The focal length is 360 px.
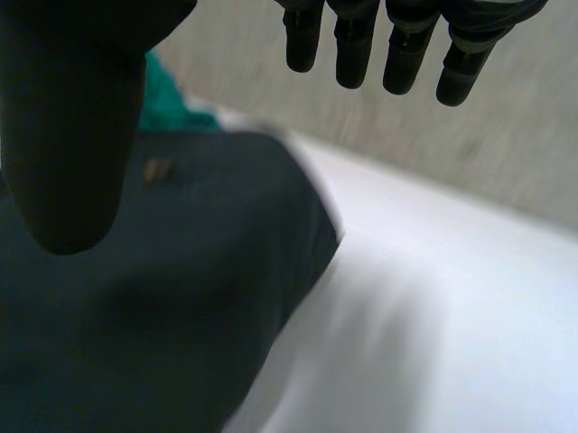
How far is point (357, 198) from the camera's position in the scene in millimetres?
435

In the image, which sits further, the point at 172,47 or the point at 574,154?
the point at 172,47

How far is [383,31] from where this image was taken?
1.862 feet

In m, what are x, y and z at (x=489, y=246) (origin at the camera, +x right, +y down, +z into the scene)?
(0.226, 0.037, 0.392)

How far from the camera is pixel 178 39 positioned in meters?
0.808

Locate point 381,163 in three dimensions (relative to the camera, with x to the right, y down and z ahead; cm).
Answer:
(16.9, -8.8, 62.8)

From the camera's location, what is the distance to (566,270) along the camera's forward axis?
37.7cm

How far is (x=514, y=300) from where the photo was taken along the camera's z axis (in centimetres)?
29.7

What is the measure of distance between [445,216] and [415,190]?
0.083 metres

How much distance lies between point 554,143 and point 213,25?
65.6cm

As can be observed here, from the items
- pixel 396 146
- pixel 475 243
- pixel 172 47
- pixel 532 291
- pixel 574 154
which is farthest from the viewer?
pixel 172 47

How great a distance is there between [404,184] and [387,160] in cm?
9.6

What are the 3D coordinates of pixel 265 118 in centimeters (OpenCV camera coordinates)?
(-4.3, -19.7, 73.7)

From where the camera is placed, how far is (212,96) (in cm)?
79.9

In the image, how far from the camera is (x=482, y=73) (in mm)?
510

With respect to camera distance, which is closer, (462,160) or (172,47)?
(462,160)

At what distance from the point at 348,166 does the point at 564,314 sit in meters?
0.334

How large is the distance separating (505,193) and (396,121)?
203 millimetres

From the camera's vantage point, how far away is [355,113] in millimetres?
630

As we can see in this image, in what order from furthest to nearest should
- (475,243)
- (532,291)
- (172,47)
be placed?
(172,47) > (475,243) > (532,291)

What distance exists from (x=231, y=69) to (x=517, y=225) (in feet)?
1.974

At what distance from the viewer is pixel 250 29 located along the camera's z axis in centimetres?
69.8
